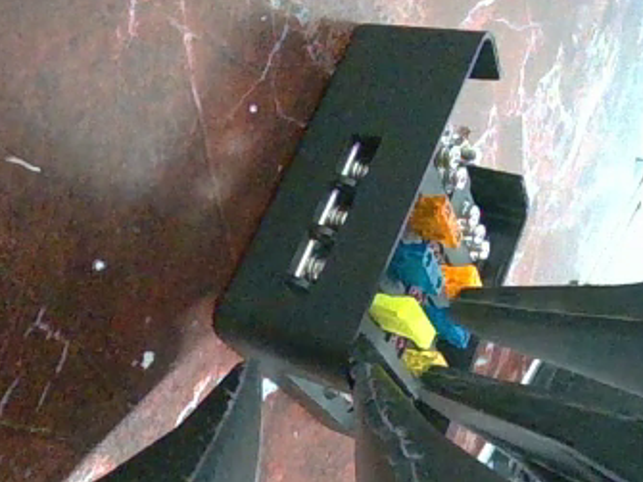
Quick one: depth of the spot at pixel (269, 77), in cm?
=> 15.8
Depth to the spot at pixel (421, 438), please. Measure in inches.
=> 4.0
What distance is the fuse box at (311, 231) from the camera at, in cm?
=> 15.7
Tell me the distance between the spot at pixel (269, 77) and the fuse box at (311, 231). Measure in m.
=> 0.033
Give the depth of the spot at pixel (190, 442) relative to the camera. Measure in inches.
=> 3.9
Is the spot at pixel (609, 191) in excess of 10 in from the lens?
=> Yes.
